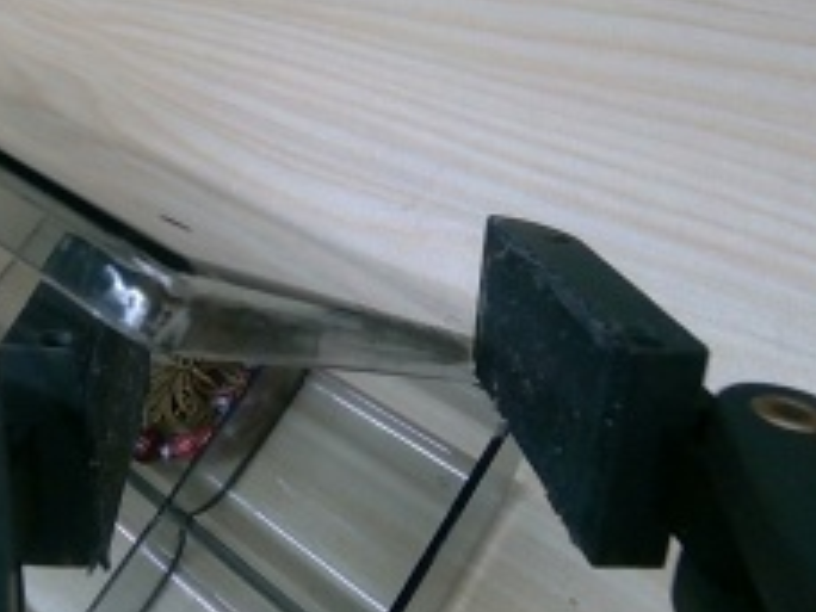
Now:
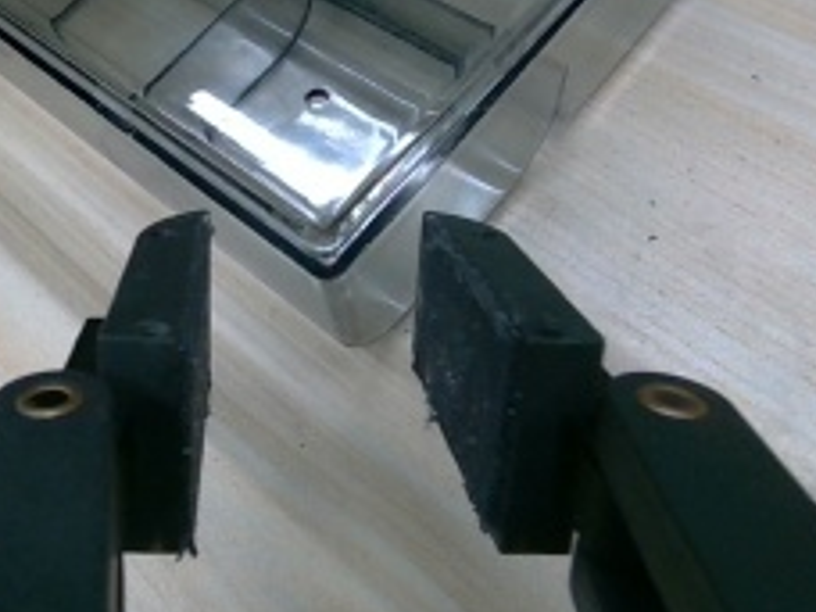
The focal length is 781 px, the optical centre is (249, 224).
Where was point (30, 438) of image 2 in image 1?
on the gripper
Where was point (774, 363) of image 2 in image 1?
out of view
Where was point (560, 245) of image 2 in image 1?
out of view
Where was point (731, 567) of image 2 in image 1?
on the gripper
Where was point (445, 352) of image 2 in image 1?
on the gripper
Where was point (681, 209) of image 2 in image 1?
out of view
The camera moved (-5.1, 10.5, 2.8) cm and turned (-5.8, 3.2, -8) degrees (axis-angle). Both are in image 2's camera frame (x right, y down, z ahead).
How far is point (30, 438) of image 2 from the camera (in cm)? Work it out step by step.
In image 1: it moves with the camera, so can't triangulate
Depth by eye ≈ 6.5 cm
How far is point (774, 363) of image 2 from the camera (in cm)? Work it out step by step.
In image 1: out of view, so can't triangulate
Depth by eye ≈ 13.1 cm
